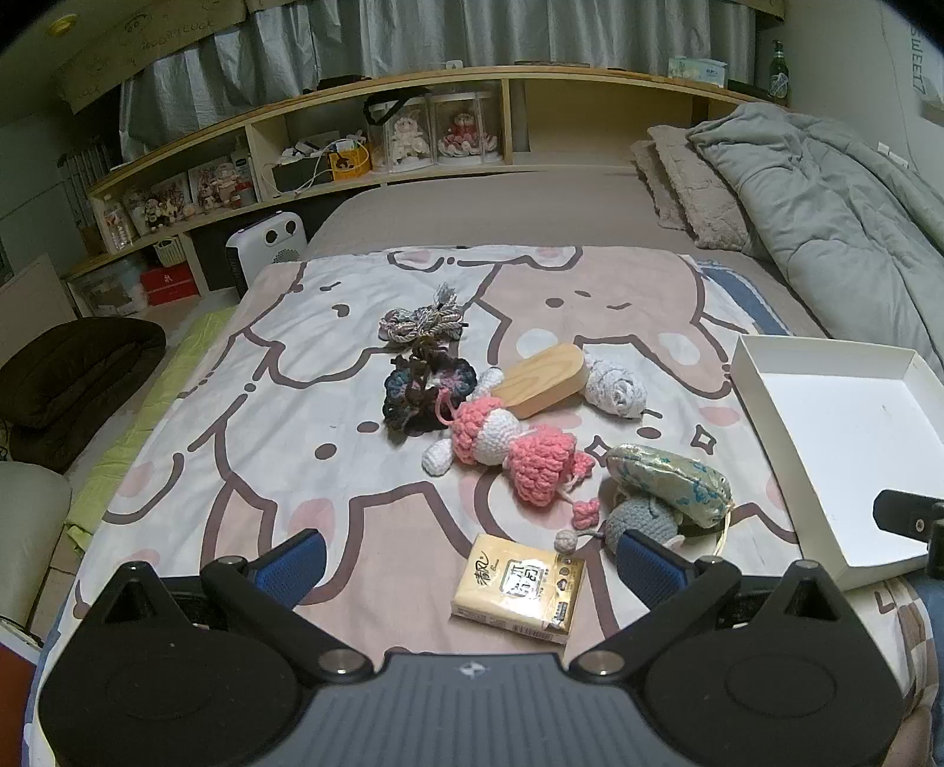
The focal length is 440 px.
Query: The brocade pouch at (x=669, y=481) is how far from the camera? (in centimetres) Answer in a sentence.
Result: The estimated depth of the brocade pouch at (x=669, y=481) from the camera is 25.8 cm.
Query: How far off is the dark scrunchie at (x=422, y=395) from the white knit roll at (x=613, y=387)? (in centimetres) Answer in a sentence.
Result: A straight line from the white knit roll at (x=613, y=387) to the dark scrunchie at (x=422, y=395) would be 16.8 cm long.
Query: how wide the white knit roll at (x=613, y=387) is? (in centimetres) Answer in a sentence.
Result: The true width of the white knit roll at (x=613, y=387) is 5.8 cm.
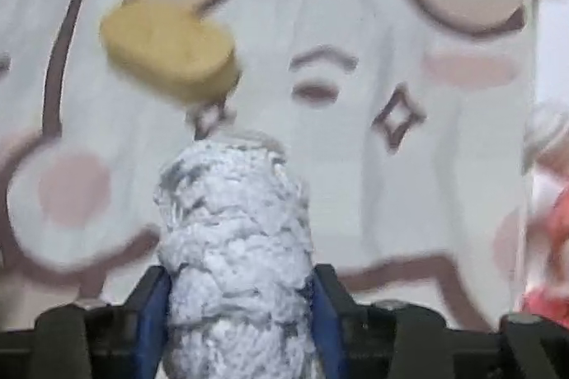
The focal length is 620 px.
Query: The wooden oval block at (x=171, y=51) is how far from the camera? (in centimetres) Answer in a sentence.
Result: The estimated depth of the wooden oval block at (x=171, y=51) from the camera is 33.1 cm.
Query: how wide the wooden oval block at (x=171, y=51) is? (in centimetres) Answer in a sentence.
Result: The true width of the wooden oval block at (x=171, y=51) is 5.2 cm.
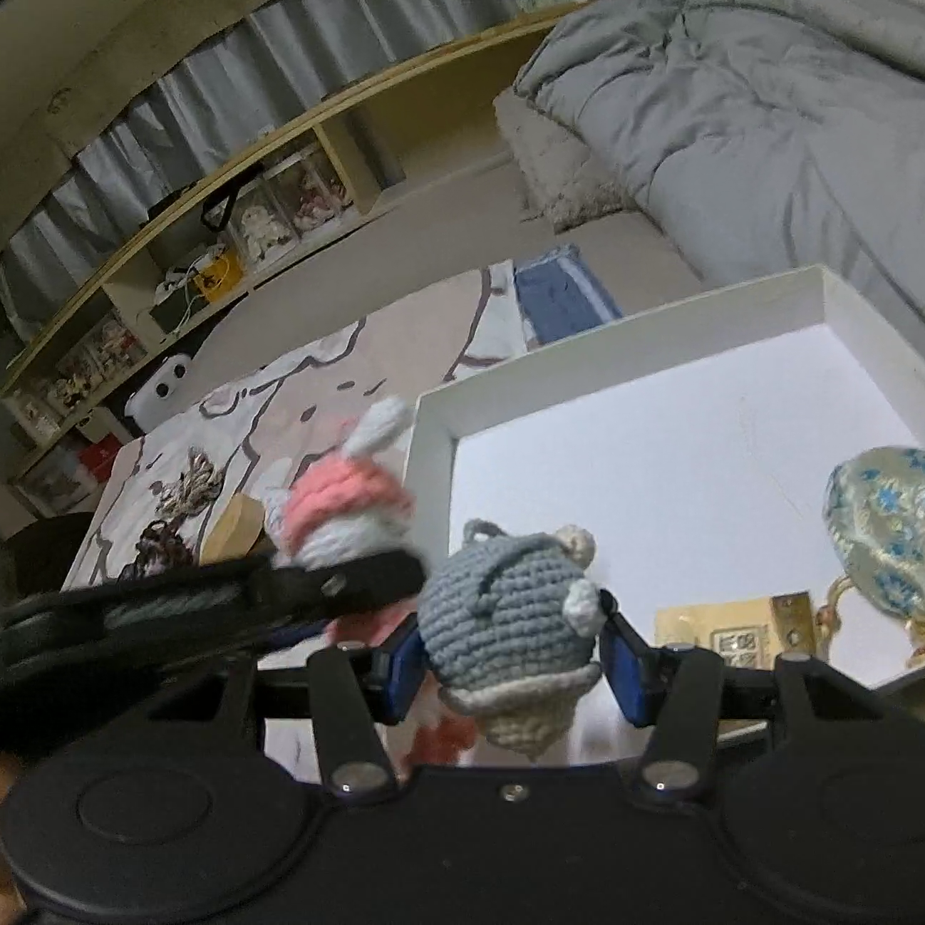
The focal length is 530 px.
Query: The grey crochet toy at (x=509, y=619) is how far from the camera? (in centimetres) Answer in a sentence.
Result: The estimated depth of the grey crochet toy at (x=509, y=619) from the camera is 11.2 cm.
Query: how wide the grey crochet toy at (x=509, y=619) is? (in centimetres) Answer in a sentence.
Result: The true width of the grey crochet toy at (x=509, y=619) is 3.9 cm.
